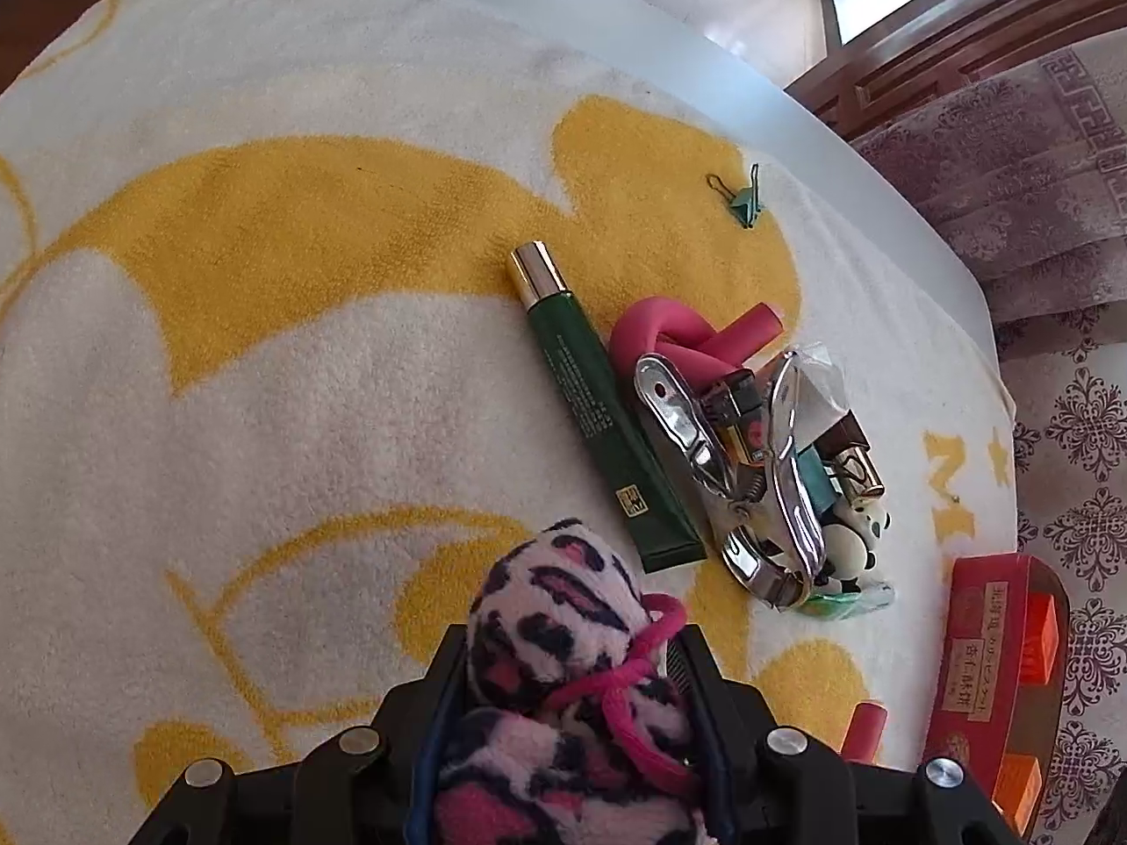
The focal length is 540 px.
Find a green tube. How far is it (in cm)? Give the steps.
Position in the image: (592, 398)
Edges: (526, 244), (680, 564)
Size in pixels = sqrt((680 - 526)^2 + (564 - 244)^2) = 355 px
Actual size ≈ 12.9 cm
Depth = focal length * actual size / size in pixels = 540 * 12.9 / 355 = 19.6 cm
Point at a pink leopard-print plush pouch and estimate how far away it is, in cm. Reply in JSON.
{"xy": [557, 767], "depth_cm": 7.9}
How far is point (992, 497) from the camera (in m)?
0.357
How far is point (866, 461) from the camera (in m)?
0.223
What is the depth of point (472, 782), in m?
0.074
